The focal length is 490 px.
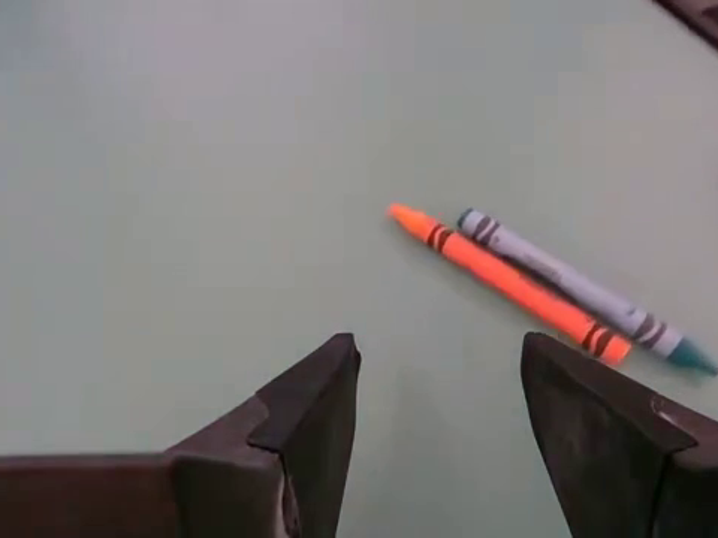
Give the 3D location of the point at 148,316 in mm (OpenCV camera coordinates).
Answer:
(-79, 18, 188)

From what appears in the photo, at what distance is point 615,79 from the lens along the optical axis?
0.213 metres

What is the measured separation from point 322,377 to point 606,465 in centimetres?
4.6

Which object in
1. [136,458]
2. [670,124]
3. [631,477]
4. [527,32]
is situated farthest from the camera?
[527,32]

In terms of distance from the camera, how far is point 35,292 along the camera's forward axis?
200 mm

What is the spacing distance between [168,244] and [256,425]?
0.157m

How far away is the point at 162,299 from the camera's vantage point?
0.192 meters

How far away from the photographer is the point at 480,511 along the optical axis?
0.138 meters

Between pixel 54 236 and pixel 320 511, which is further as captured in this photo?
pixel 54 236

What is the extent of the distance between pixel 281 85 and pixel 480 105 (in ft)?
0.324

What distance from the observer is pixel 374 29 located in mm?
257

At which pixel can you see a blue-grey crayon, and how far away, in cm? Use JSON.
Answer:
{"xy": [587, 292], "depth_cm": 15.6}

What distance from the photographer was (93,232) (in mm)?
214

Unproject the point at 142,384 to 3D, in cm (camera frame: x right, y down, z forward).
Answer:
(-7.4, 4.0, 17.2)

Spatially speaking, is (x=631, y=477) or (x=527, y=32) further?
(x=527, y=32)

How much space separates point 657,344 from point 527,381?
0.248 feet

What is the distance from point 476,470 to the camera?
0.145m

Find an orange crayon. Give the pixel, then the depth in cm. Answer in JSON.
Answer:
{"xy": [506, 284], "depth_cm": 16.5}

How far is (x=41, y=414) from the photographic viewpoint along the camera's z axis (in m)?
0.170
